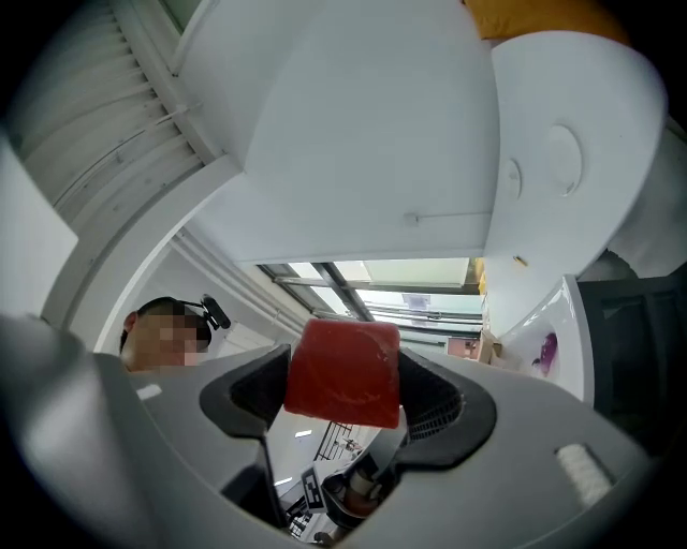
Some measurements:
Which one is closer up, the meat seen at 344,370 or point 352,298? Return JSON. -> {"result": "meat seen at 344,370"}
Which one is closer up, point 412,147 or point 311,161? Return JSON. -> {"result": "point 412,147"}
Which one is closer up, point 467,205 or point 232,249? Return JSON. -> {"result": "point 467,205"}
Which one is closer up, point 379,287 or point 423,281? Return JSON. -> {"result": "point 423,281"}
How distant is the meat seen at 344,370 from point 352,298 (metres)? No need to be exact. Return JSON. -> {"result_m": 3.0}
